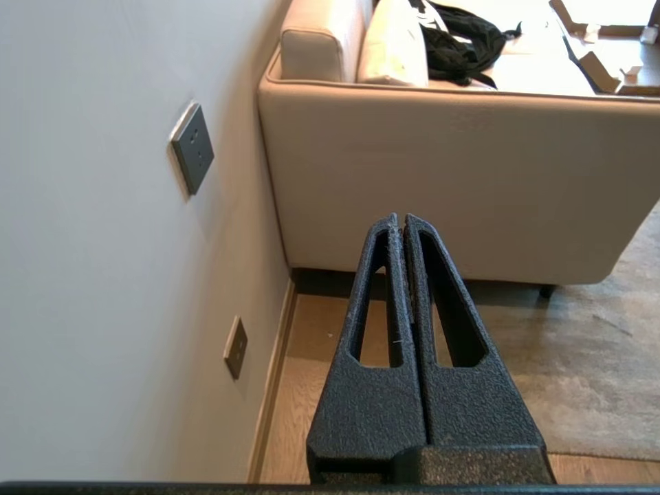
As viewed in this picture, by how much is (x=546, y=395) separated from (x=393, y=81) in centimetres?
84.7

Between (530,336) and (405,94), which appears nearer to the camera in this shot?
(405,94)

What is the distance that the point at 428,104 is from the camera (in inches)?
32.14

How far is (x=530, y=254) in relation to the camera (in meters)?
1.076

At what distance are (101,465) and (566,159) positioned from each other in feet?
2.923

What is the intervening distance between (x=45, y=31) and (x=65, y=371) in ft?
0.858

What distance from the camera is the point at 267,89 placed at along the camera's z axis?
85.0 centimetres

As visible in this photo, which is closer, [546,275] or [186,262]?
[186,262]

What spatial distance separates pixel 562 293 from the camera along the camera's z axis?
1294 mm

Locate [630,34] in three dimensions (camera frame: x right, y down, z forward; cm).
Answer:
(175.6, -124.5, 251.0)

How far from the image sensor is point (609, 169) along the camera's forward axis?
0.864 metres

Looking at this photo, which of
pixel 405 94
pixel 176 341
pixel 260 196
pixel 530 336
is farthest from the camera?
pixel 530 336

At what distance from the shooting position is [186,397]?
2.046ft

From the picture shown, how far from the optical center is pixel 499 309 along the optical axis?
127.1 centimetres

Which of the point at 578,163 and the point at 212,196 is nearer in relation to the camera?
the point at 212,196

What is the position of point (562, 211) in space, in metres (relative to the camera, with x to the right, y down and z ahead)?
(0.514, -0.080, 0.961)

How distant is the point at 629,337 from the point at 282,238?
3.264 ft

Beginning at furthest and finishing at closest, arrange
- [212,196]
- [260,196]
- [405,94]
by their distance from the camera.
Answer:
[260,196] > [405,94] > [212,196]

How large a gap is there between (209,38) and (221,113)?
106mm

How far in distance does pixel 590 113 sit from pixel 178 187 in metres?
0.715

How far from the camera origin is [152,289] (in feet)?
1.697

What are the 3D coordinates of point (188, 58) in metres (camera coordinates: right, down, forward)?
(-0.174, -0.233, 0.569)

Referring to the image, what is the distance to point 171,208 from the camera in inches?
21.67
